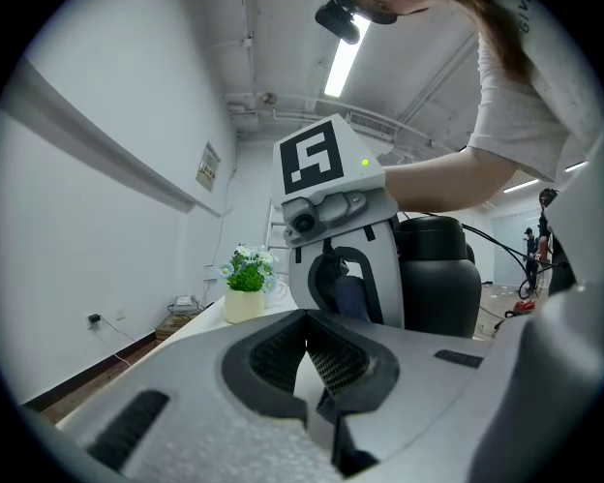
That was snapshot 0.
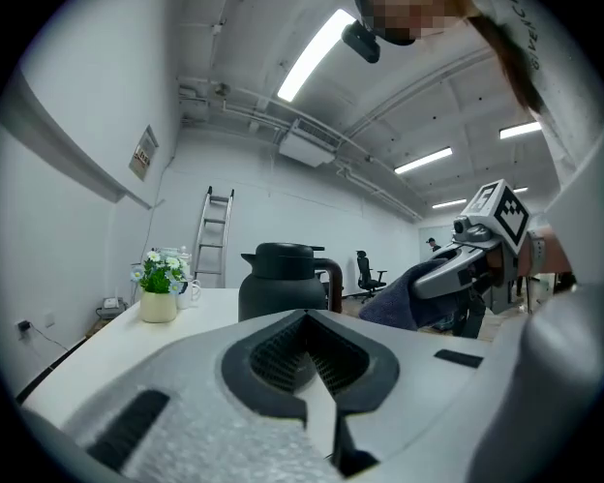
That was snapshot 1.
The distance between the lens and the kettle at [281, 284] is 18 centimetres.
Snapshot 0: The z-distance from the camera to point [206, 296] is 188 centimetres.
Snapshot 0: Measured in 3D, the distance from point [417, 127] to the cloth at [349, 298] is 391 centimetres.
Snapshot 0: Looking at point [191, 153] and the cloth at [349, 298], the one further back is point [191, 153].
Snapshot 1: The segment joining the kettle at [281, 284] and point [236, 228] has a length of 235 centimetres.
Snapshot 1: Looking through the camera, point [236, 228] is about 227 centimetres away.
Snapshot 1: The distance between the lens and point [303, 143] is 229 centimetres.
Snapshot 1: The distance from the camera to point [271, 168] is 264 centimetres.
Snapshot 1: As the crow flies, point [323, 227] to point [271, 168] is 162 centimetres.
